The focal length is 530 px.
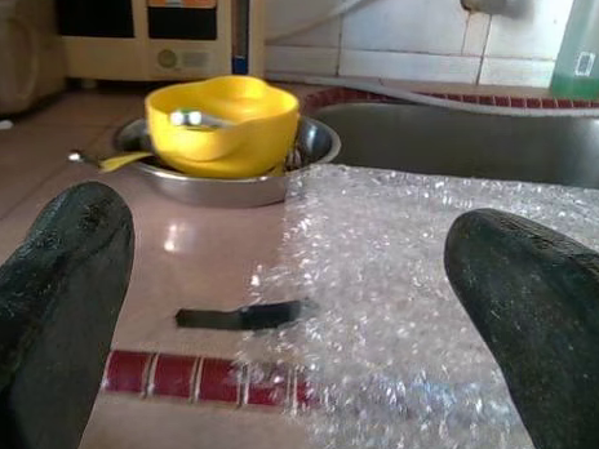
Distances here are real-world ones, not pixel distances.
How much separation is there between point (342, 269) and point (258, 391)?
69 millimetres

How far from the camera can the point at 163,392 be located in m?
0.220

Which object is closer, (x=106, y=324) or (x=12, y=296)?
(x=12, y=296)

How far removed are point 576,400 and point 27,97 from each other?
19.91 inches

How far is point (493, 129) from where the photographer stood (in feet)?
2.129

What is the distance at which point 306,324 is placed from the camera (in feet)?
0.733

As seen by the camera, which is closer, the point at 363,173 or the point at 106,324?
the point at 106,324

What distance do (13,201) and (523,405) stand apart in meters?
0.341

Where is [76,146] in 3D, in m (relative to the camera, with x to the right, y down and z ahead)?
(-0.188, -0.066, 0.422)

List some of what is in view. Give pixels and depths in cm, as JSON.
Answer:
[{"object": "yellow bowl", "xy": [220, 124], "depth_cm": 31.9}]

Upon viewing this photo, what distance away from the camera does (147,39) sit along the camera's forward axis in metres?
0.524

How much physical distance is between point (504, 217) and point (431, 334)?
13.2cm

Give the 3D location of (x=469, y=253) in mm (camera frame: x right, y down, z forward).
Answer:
(32, 5, 100)

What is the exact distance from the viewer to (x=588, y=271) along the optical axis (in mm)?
76

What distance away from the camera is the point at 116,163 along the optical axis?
1.041ft

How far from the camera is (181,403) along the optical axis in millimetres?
219

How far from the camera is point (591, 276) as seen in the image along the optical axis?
2.95 inches

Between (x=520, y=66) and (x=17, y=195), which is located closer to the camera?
(x=17, y=195)
